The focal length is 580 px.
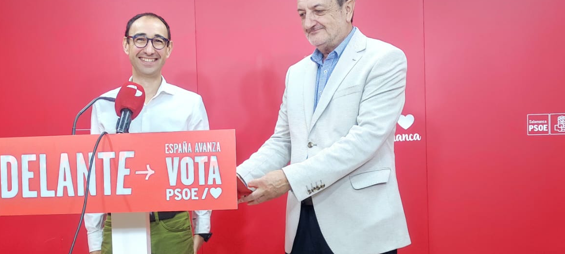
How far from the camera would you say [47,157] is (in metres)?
1.13

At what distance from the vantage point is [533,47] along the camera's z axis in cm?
290

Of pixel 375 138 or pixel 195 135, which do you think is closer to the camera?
pixel 195 135

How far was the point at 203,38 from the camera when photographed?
296 cm

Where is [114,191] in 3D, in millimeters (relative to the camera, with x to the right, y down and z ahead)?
(-325, 126, 1109)

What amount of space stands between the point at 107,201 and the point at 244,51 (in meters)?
1.92

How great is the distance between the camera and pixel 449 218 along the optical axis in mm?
2891

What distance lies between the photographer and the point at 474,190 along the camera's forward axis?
114 inches

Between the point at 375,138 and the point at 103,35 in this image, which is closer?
the point at 375,138

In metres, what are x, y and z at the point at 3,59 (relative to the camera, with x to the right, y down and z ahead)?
(-1.46, -0.35, 2.99)

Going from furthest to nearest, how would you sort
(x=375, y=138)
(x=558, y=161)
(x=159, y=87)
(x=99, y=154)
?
(x=558, y=161), (x=159, y=87), (x=375, y=138), (x=99, y=154)

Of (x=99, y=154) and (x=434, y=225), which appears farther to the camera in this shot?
(x=434, y=225)

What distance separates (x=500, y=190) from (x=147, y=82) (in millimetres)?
1766

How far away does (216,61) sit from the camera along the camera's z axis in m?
2.96

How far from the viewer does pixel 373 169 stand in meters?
1.75

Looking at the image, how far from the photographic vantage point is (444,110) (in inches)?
114

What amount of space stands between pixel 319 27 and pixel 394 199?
1.88 ft

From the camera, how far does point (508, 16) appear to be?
2.90 meters

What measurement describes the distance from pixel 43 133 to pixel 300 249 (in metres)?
1.75

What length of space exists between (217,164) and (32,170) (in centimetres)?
37

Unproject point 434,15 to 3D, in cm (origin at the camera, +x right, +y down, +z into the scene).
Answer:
(73, -54, 291)

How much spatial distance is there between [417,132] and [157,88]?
1.30 m

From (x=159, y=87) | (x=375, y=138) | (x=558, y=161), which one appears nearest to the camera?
(x=375, y=138)
